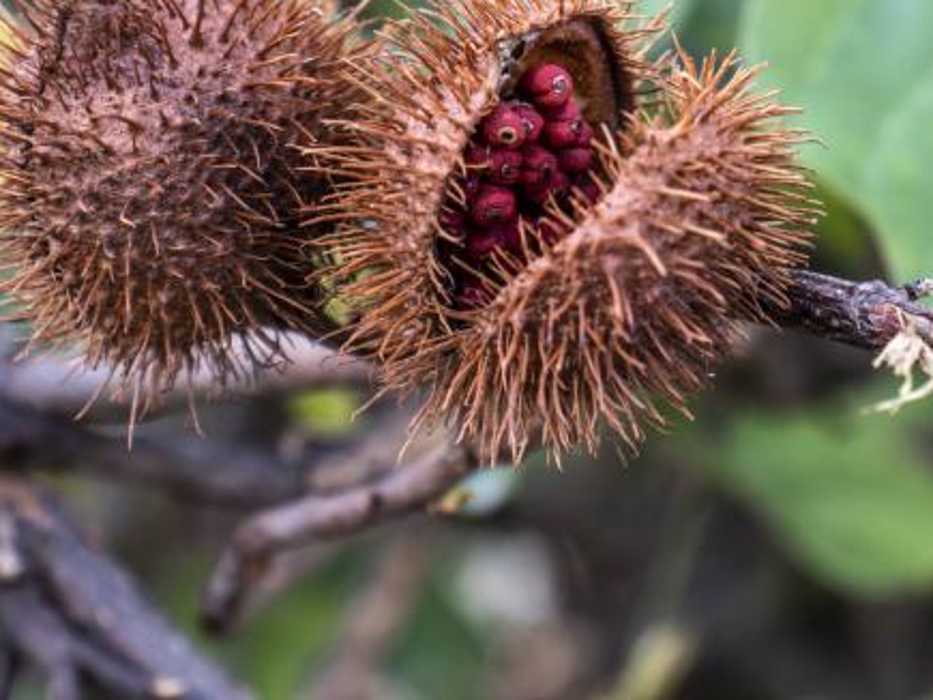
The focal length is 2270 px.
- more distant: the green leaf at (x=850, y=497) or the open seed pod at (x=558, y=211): The green leaf.
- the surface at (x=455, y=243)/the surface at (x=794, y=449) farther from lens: The surface at (x=794, y=449).
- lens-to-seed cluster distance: 9 inches.
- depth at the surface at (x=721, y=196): 8 inches.
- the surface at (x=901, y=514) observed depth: 16 inches.
